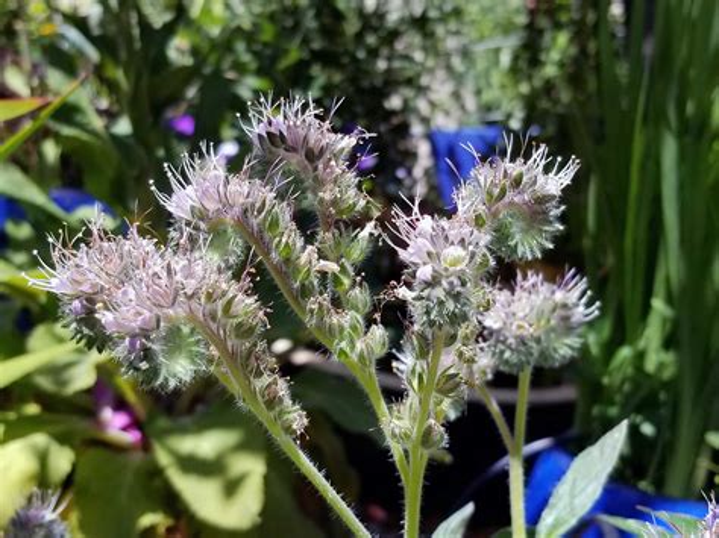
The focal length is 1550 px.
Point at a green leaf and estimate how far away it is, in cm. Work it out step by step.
Location: (214, 466)
Edges: (163, 417), (258, 522)
Apparent size = √((258 - 163)² + (522 - 417)²) = 142 px
Real size ≈ 5.2 cm
Distance from the camera = focal length × real size / apparent size = 1550 × 5.2 / 142 = 56.8 cm
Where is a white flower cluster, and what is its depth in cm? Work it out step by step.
Location: (310, 153)
Edges: (261, 100), (360, 212)
Apparent size = √((360 - 261)² + (212 - 100)²) = 149 px
Real size ≈ 3.7 cm
Distance from the camera = focal length × real size / apparent size = 1550 × 3.7 / 149 = 38.5 cm
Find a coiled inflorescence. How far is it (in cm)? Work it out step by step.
Location: (164, 309)
Edges: (52, 252), (304, 419)
Apparent size = √((304 - 52)² + (419 - 252)²) = 302 px
Real size ≈ 7.0 cm
Distance from the camera = focal length × real size / apparent size = 1550 × 7.0 / 302 = 35.9 cm
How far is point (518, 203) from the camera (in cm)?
37.0
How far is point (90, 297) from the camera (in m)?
0.363
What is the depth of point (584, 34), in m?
0.753
